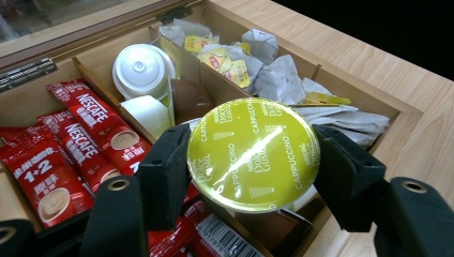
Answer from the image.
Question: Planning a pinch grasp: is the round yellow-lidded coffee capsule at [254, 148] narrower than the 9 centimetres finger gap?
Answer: Yes

